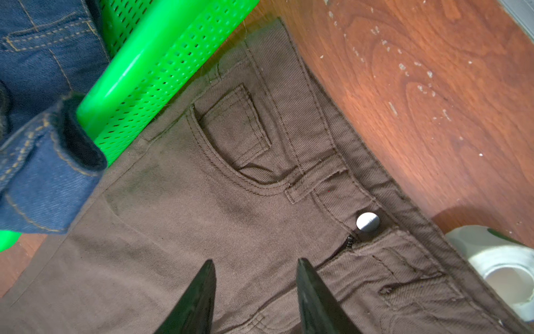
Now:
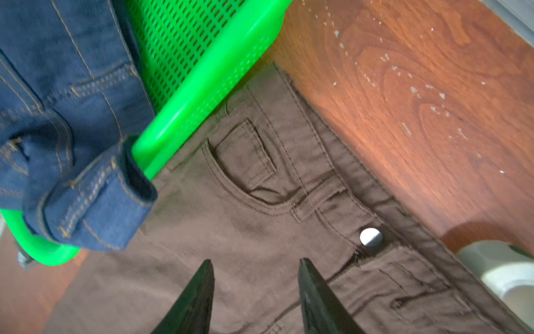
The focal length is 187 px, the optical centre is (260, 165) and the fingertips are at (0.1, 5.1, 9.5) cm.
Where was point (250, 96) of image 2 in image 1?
[248, 56]
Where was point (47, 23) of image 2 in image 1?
out of view
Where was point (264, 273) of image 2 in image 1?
[250, 259]
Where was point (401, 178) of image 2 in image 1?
[385, 160]
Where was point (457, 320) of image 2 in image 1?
[447, 307]
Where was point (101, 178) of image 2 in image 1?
[28, 140]
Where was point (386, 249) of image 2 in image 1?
[384, 234]
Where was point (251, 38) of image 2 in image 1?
out of view
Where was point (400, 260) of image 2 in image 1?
[395, 245]
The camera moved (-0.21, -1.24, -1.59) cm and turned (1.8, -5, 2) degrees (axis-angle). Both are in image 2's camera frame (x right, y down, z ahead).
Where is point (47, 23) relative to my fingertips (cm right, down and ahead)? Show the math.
Same point in image 1: out of view, so can't triangulate
Depth by eye ≈ 15.2 cm
Right of the camera ≈ -17.4 cm
Down from the camera ≈ -10.8 cm
From the fingertips = (right, down, depth) − fingertips = (-17.4, -10.8, 15.2) − (0.1, 5.1, 9.5) = (-17.5, -15.9, 5.7) cm
If I closed now, would that point be between the fingertips? no
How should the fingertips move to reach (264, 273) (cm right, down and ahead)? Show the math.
Same point in image 1: (250, 259)
Lens distortion: small
Corrected for the turn = (250, 259) rotated by (-1.8, 5, -2) degrees = (270, 266)
Disparity in y = 266 − 273 = -7 px, too small to triangulate
Depth by eye ≈ 21.0 cm
Right of the camera ≈ 0.4 cm
Down from the camera ≈ 11.3 cm
From the fingertips = (right, down, depth) − fingertips = (0.4, 11.3, 21.0) − (0.1, 5.1, 9.5) = (0.3, 6.2, 11.5) cm
If I closed now, would that point be between the fingertips? no
